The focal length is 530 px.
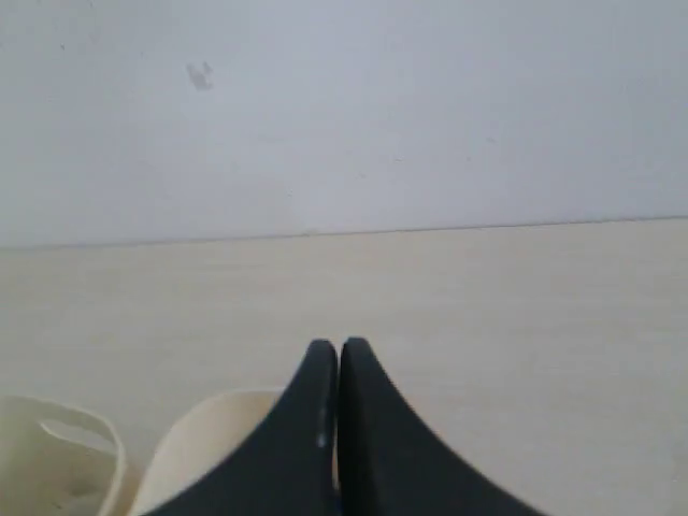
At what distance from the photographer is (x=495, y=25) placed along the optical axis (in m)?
0.478

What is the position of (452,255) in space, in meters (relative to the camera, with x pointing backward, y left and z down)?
(-0.607, -0.126, 0.021)

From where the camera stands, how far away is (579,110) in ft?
1.693

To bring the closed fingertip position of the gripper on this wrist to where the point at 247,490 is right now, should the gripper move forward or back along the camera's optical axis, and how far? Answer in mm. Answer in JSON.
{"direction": "back", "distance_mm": 57}

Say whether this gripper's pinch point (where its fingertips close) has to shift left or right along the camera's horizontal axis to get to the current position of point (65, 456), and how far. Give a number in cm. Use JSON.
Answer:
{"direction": "left", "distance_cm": 23.7}

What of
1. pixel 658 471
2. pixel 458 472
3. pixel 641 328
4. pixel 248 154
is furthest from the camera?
pixel 248 154

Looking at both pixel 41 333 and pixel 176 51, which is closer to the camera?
pixel 176 51

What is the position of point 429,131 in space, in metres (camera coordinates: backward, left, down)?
(-0.557, -0.091, -0.110)

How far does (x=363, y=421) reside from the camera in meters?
0.082

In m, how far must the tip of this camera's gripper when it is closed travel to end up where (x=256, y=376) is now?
0.443

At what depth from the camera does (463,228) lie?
636mm

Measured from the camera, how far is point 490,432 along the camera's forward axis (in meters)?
0.445

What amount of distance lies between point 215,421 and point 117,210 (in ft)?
1.410

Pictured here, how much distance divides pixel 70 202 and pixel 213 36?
13.18 inches

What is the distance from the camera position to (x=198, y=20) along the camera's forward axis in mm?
517

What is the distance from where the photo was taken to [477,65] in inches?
19.82

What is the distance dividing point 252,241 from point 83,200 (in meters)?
0.226

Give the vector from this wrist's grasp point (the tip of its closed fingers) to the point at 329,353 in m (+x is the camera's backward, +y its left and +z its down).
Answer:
(0.013, 0.002, -0.008)

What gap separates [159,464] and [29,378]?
35.4 cm

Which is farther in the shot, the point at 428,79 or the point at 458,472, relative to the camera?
the point at 428,79

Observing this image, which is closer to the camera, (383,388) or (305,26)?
(383,388)

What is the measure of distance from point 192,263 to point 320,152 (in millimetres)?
241

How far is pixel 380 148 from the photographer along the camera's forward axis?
579mm

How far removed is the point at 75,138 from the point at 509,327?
0.534 meters

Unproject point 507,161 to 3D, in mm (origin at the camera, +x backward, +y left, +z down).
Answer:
(-565, -176, -80)

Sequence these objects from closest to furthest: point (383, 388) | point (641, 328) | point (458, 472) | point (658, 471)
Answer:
point (458, 472) → point (383, 388) → point (658, 471) → point (641, 328)

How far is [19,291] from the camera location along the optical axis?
0.737 meters
